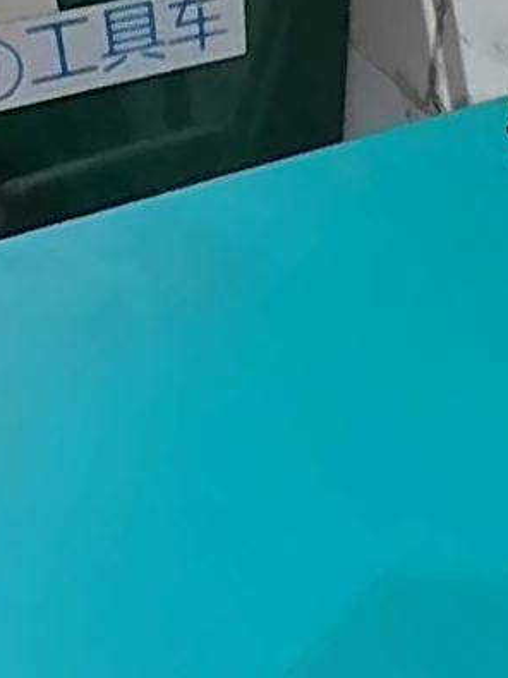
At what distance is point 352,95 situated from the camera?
37.98 inches

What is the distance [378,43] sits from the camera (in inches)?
35.37

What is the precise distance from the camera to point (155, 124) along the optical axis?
3.907 feet

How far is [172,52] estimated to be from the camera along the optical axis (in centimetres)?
83.8

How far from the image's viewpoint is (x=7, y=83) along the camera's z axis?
0.794 metres

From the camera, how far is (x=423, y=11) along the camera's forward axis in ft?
2.660

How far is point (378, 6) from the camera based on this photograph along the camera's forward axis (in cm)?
87.7

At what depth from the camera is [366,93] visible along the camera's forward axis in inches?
37.32
